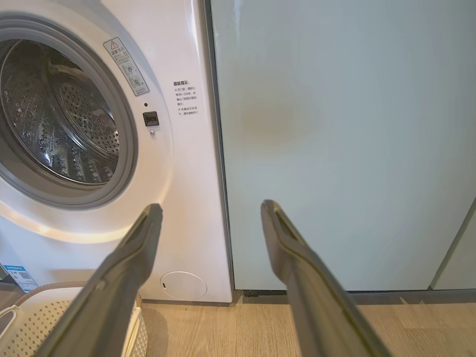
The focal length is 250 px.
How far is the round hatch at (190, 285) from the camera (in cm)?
59.6
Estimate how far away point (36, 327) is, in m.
0.531
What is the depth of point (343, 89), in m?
0.324
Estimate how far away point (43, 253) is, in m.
0.561
